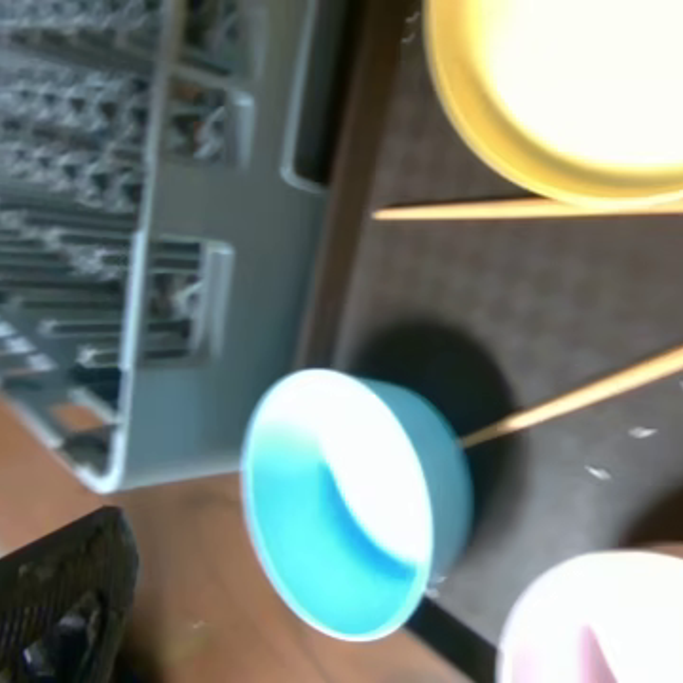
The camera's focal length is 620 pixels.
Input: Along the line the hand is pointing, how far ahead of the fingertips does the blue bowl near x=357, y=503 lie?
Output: 0.187 m
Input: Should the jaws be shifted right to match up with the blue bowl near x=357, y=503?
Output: no
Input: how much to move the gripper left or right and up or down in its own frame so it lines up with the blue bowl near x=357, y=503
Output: left 0.040 m, then down 0.142 m
